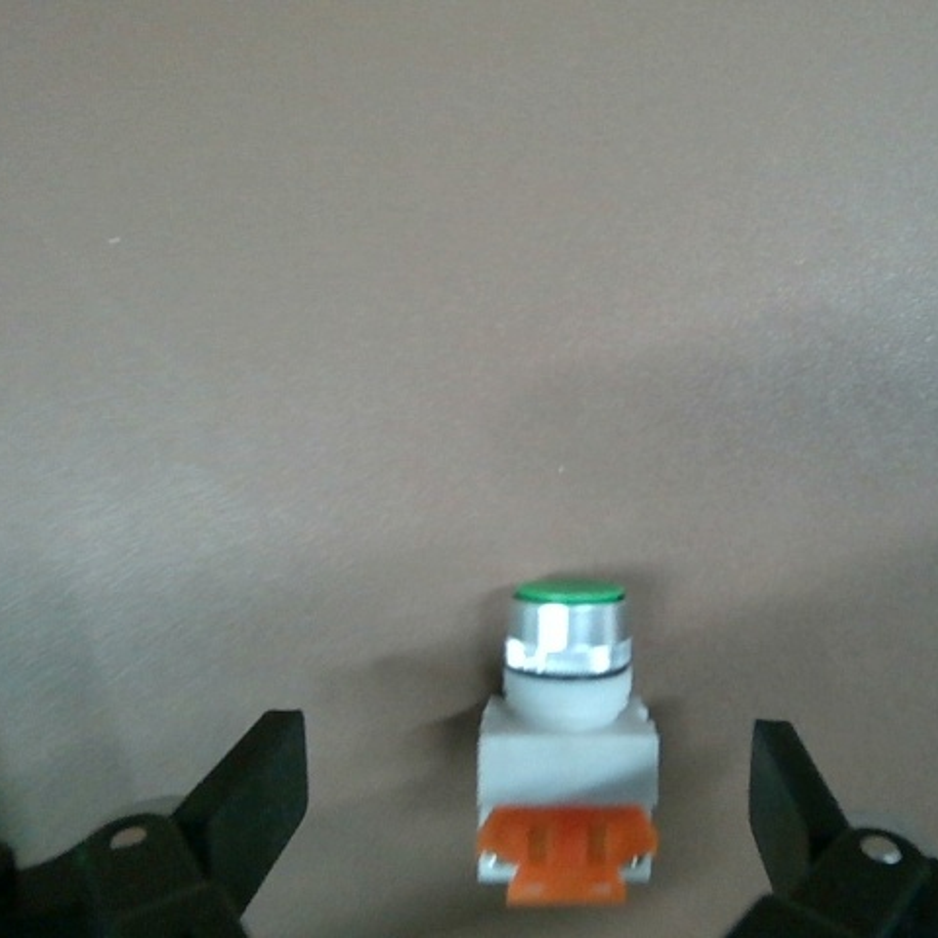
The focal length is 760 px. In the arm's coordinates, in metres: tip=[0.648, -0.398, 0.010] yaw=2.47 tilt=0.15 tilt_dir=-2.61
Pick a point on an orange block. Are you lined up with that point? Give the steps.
Orange block: at (567, 854)
Where the gripper would land: (529, 763)
Gap right in the image ≈ 0.008 m
Gap up in the image ≈ -0.013 m
Image right, in the arm's axes = (cos(yaw), sin(yaw)) = (cos(2.47), sin(2.47)) = (-0.783, 0.622)
Image up, in the arm's axes = (-sin(yaw), cos(yaw)) = (-0.622, -0.783)
Move = gap right * image right + gap up * image up = 0.008 * (-0.783, 0.622) + (-0.013) * (-0.622, -0.783) = (0.002, 0.015) m
New position = tip + move = (0.648, -0.398) + (0.002, 0.015) = (0.650, -0.383) m
Length of the move = sqrt(0.002^2 + 0.015^2) = 0.015 m
Lined up (within 0.02 m)? 0.015 < 0.02, so yes
